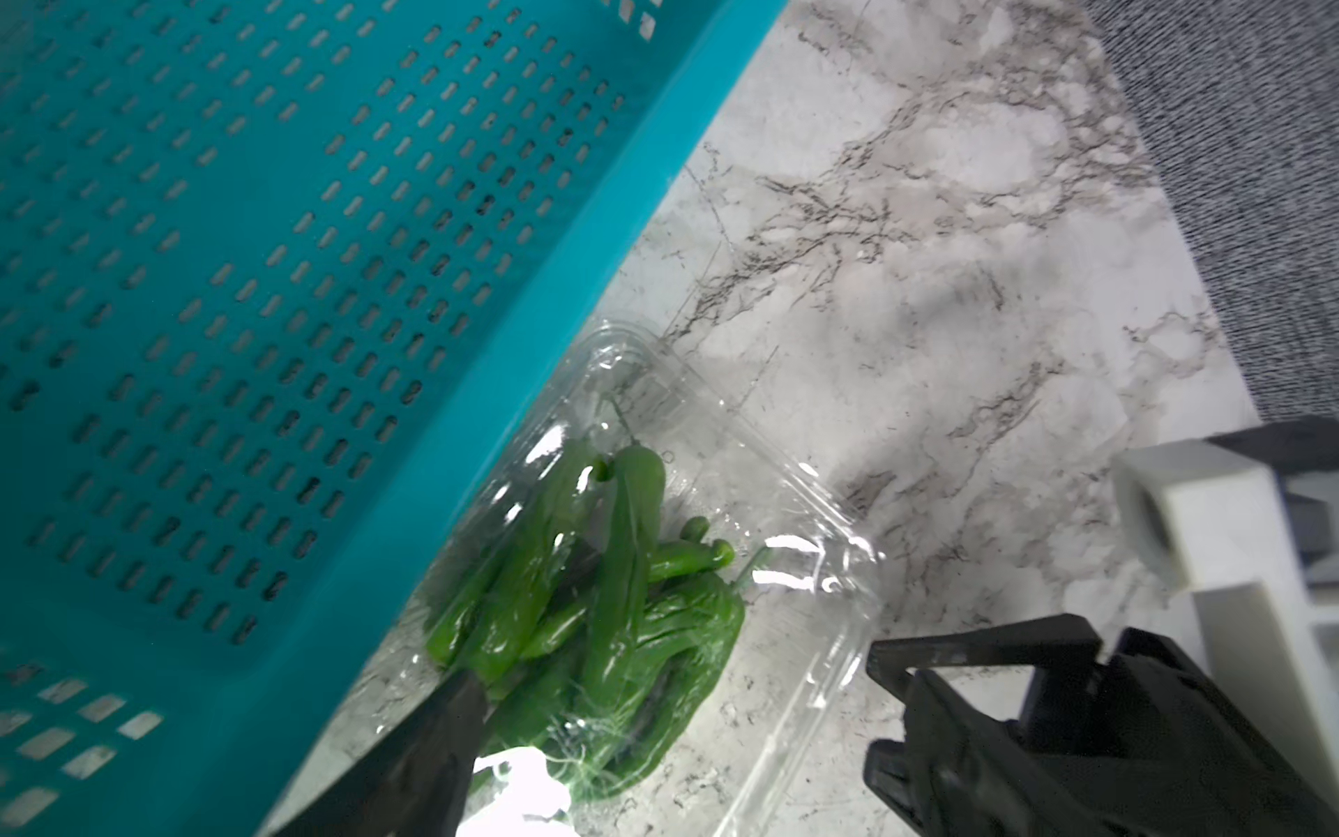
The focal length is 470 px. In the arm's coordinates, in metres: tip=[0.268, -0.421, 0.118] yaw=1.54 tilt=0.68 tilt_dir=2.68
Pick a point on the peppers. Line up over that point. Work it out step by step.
Peppers: pixel (617, 579)
Where the gripper would land: (628, 623)
Gap right in the image ≈ -0.003 m
Gap up in the image ≈ 0.012 m
Image right, in the arm's axes = (cos(yaw), sin(yaw)) = (cos(1.54), sin(1.54)) = (0.031, 1.000)
Image up, in the arm's axes = (-sin(yaw), cos(yaw)) = (-1.000, 0.031)
Move = gap right × image right + gap up × image up = -0.003 × (0.031, 1.000) + 0.012 × (-1.000, 0.031) = (-0.012, -0.003) m
New position = tip + move = (0.268, -0.421) + (-0.012, -0.003) = (0.256, -0.424) m
Distance to move = √((-0.012)² + (-0.003)²) = 0.012 m
Lined up before moving (within 0.02 m)? 0.012 < 0.02, so yes
